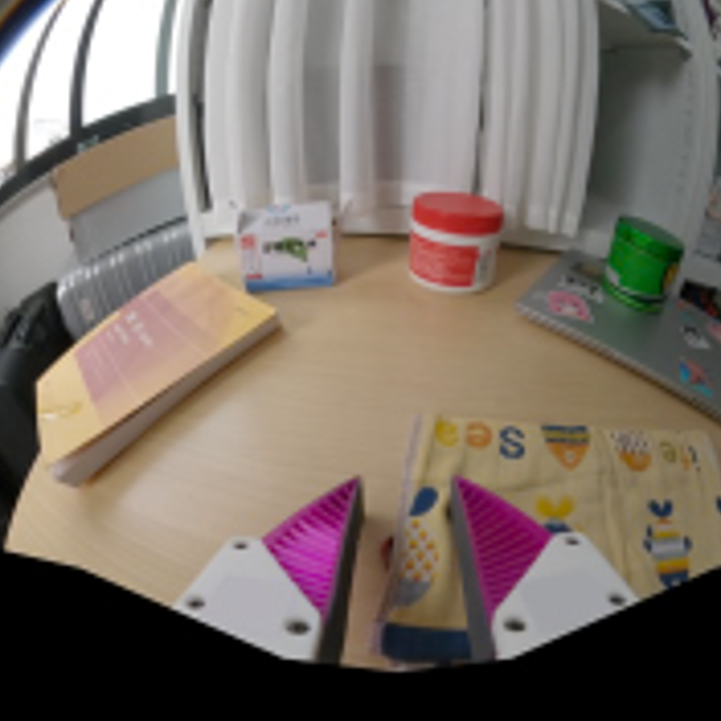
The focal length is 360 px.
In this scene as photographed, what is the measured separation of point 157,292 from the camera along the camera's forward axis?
1.100ft

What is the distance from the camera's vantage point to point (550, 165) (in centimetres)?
32.4

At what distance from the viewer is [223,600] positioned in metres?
0.072

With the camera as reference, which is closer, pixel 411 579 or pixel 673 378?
pixel 411 579

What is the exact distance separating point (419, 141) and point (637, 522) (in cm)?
43.3

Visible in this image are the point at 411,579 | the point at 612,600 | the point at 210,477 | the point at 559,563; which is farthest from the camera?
the point at 210,477

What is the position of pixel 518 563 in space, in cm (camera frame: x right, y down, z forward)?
(4.5, 6.1, 8.6)

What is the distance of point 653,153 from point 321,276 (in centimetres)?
64.4

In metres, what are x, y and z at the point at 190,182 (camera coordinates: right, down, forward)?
(-0.259, -0.257, 0.438)

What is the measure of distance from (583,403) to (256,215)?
0.344 metres

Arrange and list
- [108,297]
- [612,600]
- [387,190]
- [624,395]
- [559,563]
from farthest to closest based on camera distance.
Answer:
[108,297] → [387,190] → [624,395] → [559,563] → [612,600]

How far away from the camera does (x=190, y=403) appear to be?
0.251 m

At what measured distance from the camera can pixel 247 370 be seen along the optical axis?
27.9cm

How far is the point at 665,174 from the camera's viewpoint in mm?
381

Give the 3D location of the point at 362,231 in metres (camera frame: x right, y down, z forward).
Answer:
(0.000, -0.174, 0.463)

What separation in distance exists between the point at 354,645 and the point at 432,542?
0.220 ft

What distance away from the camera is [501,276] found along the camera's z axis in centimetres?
38.5

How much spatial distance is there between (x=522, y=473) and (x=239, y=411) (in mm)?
192

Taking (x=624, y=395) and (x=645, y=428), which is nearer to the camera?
(x=645, y=428)

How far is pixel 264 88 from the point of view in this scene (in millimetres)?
302

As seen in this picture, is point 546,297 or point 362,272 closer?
point 546,297

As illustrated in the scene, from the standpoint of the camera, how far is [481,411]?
0.780ft

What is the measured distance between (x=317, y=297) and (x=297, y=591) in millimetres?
308
